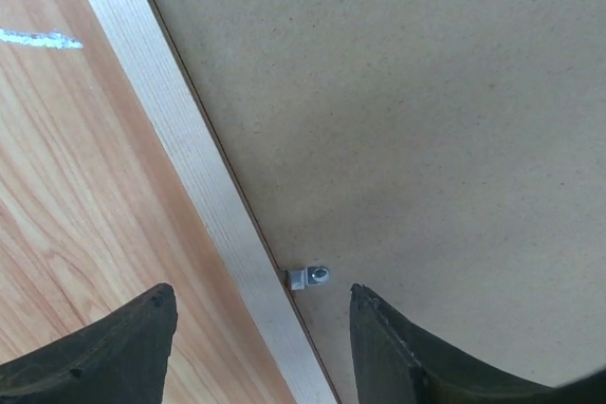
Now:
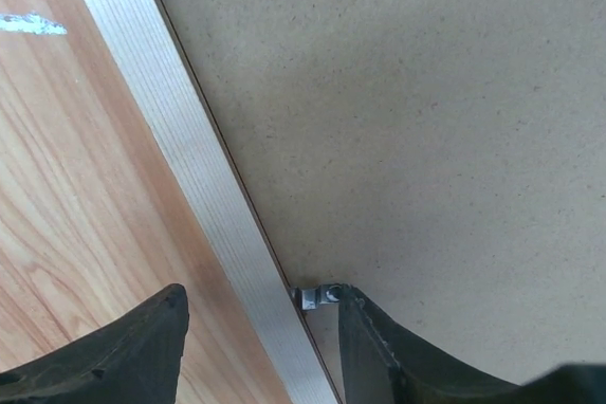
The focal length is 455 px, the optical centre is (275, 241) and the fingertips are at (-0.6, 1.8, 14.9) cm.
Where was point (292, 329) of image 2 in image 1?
[282, 308]
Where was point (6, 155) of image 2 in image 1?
[30, 154]
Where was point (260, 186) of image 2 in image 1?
[249, 176]
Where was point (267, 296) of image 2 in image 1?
[259, 277]
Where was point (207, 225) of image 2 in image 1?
[203, 211]
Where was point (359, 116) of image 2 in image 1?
[334, 113]
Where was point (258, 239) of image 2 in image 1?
[248, 224]
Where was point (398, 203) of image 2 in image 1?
[374, 191]
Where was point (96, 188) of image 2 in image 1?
[107, 182]
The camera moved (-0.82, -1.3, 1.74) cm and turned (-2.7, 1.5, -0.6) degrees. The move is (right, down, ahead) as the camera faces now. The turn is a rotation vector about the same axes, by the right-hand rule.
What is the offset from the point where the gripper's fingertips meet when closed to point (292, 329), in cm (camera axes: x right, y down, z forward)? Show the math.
In image 1: (282, 308)
Lens distortion: small
Without the rotation = (282, 308) rotated by (2.7, -1.5, 0.6) degrees = (269, 286)
Disparity in y = 286 - 329 = -43 px
Pixels from centre = 286 - 241 = 45 px
Depth = (focal length × move down - pixels from centre × move ahead) / disparity = (455 × (-1.3) - 45 × 1.74) / (-43) = (-591.5 - 78.3) / (-43) = -669.8 / (-43) = 15.6 cm
Right of the camera = (x - centre x) × depth / focal length = (292 - 275) × 15.6 / 455 = 0.6 cm
Down from the camera = (y - centre y) × depth / focal length = (329 - 241) × 15.6 / 455 = 3.0 cm
From the fingertips = (right, down, depth) - fingertips = (0.6, 3.0, 15.6) - (-0.6, 1.8, 14.9) = (1.2, 1.2, 0.7) cm
Between the fingers? maybe
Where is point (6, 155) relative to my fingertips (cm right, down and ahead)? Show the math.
In image 1: (30, 154)
Lens distortion: small
Without the rotation = (30, 154) rotated by (2.7, -1.5, 0.6) degrees = (13, 127)
Disparity in y = 127 - 155 = -28 px
Pixels from centre = 127 - 241 = -114 px
Depth = (focal length × move down - pixels from centre × move ahead) / disparity = (455 × (-1.3) - (-114) × 1.74) / (-28) = (-591.5 - (-198.36)) / (-28) = -393.14 / (-28) = 14.0 cm
Right of the camera = (x - centre x) × depth / focal length = (6 - 275) × 14.0 / 455 = -8.3 cm
Down from the camera = (y - centre y) × depth / focal length = (155 - 241) × 14.0 / 455 = -2.6 cm
From the fingertips = (right, down, depth) - fingertips = (-8.3, -2.6, 14.0) - (-0.6, 1.8, 14.9) = (-7.7, -4.4, -0.9) cm
Between the fingers? no
